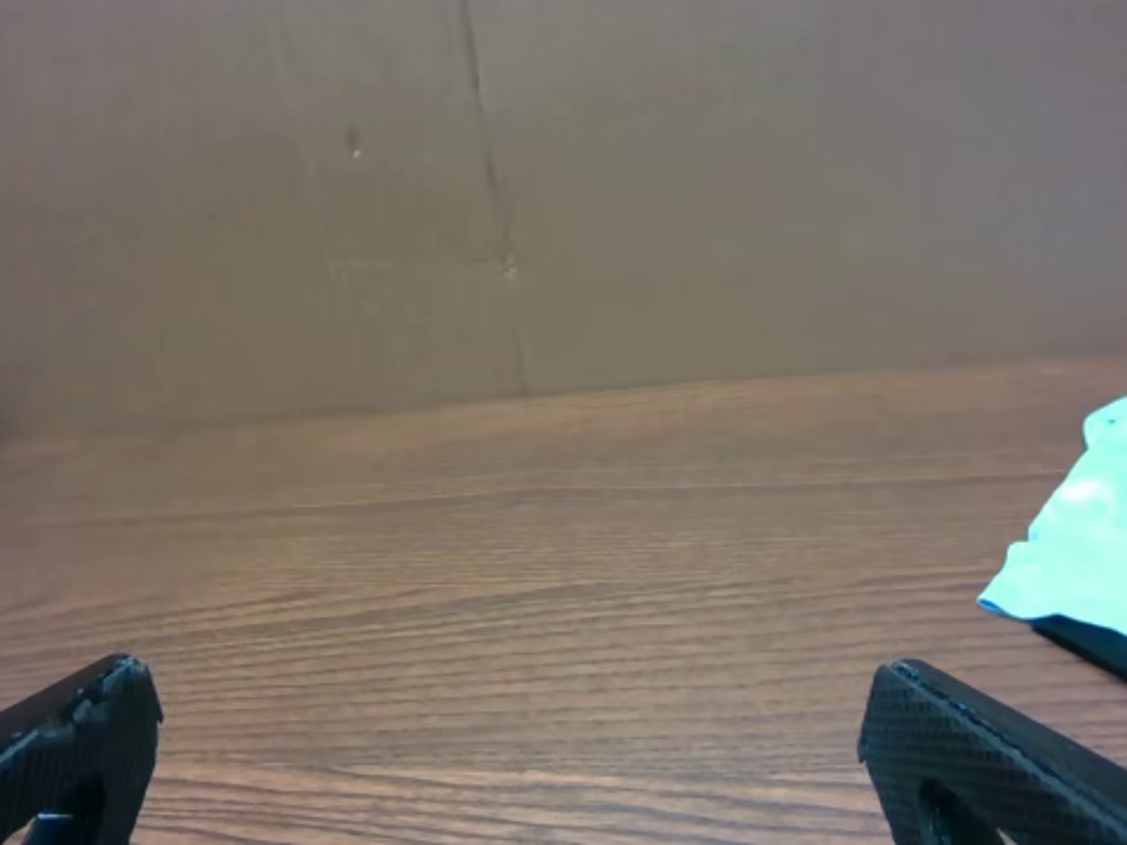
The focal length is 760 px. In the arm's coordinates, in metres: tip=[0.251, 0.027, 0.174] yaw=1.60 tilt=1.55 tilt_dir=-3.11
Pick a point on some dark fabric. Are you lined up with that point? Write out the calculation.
Dark fabric: pixel (1123, 656)
Going straight down, the gripper lands: below the image
Gap right in the image ≈ 0.220 m
Gap up in the image ≈ 0.160 m
Image right, in the arm's axes = (cos(yaw), sin(yaw)) = (cos(1.60), sin(1.60)) = (-0.029, 1.000)
Image up, in the arm's axes = (-sin(yaw), cos(yaw)) = (-1.000, -0.029)
Move = gap right * image right + gap up * image up = 0.220 * (-0.029, 1.000) + 0.160 * (-1.000, -0.029) = (-0.166, 0.215) m
New position = tip + move = (0.251, 0.027) + (-0.166, 0.215) = (0.085, 0.242) m
Length of the move = sqrt((-0.166)^2 + 0.215^2) = 0.272 m
Lined up (within 0.02 m)? 0.272 >= 0.02, so no
